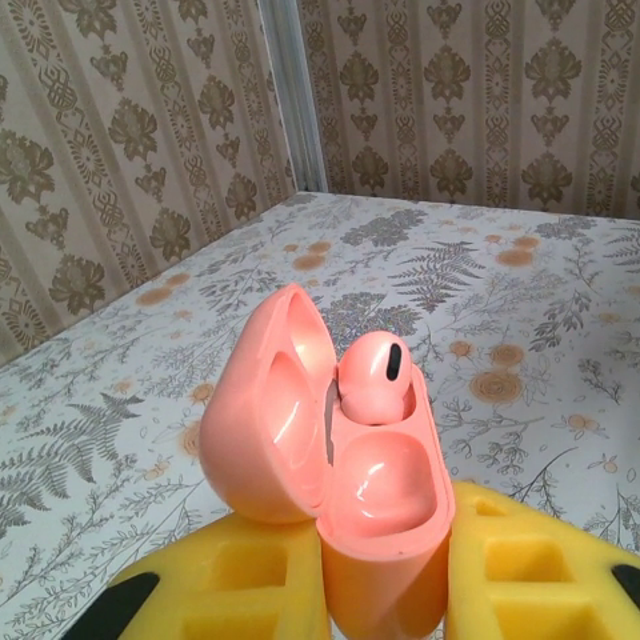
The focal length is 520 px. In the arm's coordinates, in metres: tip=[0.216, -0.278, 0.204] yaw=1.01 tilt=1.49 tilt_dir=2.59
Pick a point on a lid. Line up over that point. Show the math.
Lid: pixel (263, 415)
Spot straight below the gripper: (385, 510)
Offset right in the image: about -0.011 m
Offset up in the image: about -0.011 m (measured parallel to the ground, though from here the point appears above the landing spot)
Image right, in the arm's axes = (cos(yaw), sin(yaw)) = (cos(1.01), sin(1.01)) = (0.532, 0.847)
Image up, in the arm's axes = (-sin(yaw), cos(yaw)) = (-0.847, 0.532)
Move = offset right * image right + offset up * image up = -0.011 * (0.532, 0.847) + (-0.011) * (-0.847, 0.532) = (0.003, -0.015) m
New position = tip + move = (0.216, -0.278) + (0.003, -0.015) = (0.219, -0.293) m
Distance to move = sqrt(0.003^2 + (-0.015)^2) = 0.015 m
Lined up before moving (within 0.02 m)? 0.015 < 0.02, so yes
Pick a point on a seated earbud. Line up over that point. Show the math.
Seated earbud: pixel (372, 378)
Spot straight below the gripper: (385, 510)
Offset right in the image: about 0.000 m
Offset up in the image: about 0.018 m
Image right, in the arm's axes = (cos(yaw), sin(yaw)) = (cos(1.01), sin(1.01)) = (0.532, 0.847)
Image up, in the arm's axes = (-sin(yaw), cos(yaw)) = (-0.847, 0.532)
Move = offset right * image right + offset up * image up = 0.000 * (0.532, 0.847) + 0.018 * (-0.847, 0.532) = (-0.015, 0.010) m
New position = tip + move = (0.216, -0.278) + (-0.015, 0.010) = (0.201, -0.268) m
Distance to move = sqrt((-0.015)^2 + 0.010^2) = 0.018 m
Lined up before moving (within 0.02 m)? 0.018 < 0.02, so yes
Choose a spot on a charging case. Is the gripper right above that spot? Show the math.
Charging case: pixel (384, 534)
Spot straight below the gripper: (385, 510)
Offset right in the image: about 0.001 m
Offset up in the image: about -0.011 m
Image right, in the arm's axes = (cos(yaw), sin(yaw)) = (cos(1.01), sin(1.01)) = (0.532, 0.847)
Image up, in the arm's axes = (-sin(yaw), cos(yaw)) = (-0.847, 0.532)
Move = offset right * image right + offset up * image up = 0.001 * (0.532, 0.847) + (-0.011) * (-0.847, 0.532) = (0.010, -0.005) m
New position = tip + move = (0.216, -0.278) + (0.010, -0.005) = (0.226, -0.283) m
Distance to move = sqrt(0.010^2 + (-0.005)^2) = 0.011 m
Lined up (within 0.02 m)? 0.011 < 0.02, so yes
